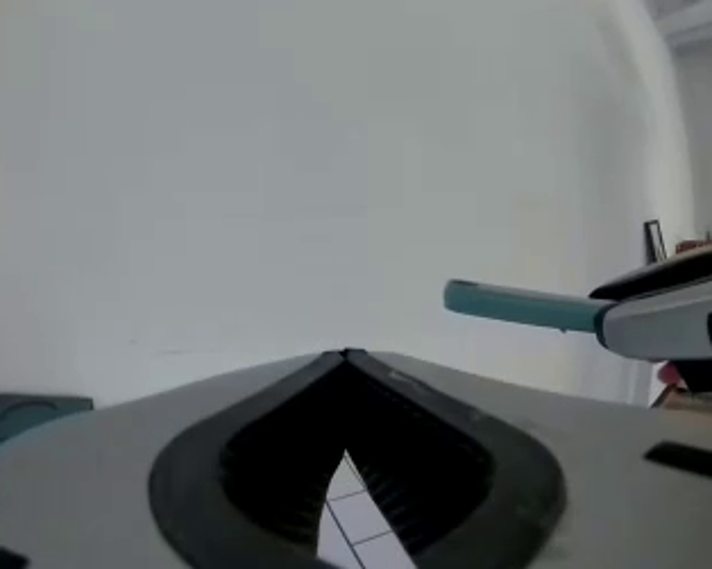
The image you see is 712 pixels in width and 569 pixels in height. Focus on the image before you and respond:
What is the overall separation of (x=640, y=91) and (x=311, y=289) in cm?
148.5

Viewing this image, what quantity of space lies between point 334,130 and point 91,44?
0.384 meters

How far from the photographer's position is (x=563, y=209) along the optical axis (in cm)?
78.3

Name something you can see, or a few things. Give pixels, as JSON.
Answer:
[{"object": "knife", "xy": [524, 304]}]

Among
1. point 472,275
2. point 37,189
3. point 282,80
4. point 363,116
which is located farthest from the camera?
point 472,275

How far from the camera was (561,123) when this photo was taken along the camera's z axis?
0.748 m

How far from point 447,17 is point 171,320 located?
0.754m

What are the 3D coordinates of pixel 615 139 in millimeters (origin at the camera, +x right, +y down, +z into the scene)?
(855, -416, 897)

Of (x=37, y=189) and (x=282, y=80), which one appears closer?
(x=37, y=189)

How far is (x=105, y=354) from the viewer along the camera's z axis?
412 mm

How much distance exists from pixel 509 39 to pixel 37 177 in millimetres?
957

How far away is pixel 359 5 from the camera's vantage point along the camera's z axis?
1.526 feet

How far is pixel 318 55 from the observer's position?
0.454 meters

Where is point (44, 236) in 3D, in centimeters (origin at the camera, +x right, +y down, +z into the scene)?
(-40.2, -3.7, 34.6)

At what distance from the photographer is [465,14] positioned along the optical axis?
568 millimetres

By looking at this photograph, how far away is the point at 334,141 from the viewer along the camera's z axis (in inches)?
19.45

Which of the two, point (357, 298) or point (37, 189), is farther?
point (357, 298)

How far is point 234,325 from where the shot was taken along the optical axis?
1.581ft
